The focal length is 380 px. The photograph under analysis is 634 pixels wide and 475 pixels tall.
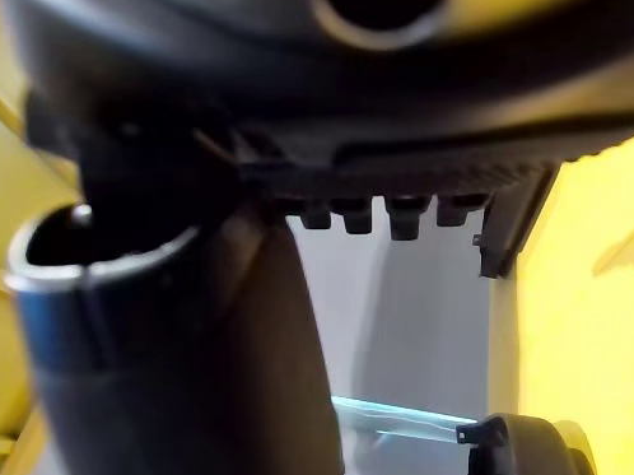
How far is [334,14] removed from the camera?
0.166ft

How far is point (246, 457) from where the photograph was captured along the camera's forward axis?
6.2cm

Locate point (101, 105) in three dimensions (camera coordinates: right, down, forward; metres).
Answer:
(-0.031, -0.019, 0.058)

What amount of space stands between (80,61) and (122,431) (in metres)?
0.05

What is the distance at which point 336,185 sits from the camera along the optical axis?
0.06 metres

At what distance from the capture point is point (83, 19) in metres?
0.05

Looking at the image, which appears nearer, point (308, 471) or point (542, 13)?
point (542, 13)

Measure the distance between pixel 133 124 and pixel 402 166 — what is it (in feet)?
0.13

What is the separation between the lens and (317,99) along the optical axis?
0.179 ft

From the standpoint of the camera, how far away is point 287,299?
0.222ft

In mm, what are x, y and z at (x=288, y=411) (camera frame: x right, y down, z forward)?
(-5, 31, 68)

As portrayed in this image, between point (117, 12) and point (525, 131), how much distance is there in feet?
0.19

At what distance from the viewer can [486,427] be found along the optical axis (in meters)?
0.19

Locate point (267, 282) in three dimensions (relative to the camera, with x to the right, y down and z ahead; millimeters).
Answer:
(-8, 7, 64)

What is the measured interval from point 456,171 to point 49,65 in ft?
0.20

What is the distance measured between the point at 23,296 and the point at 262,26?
45mm

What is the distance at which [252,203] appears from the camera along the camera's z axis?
0.203 feet

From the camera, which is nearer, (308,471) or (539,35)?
(539,35)

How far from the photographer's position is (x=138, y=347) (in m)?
0.05

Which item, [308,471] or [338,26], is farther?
[308,471]

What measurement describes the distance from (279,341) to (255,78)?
0.135 feet
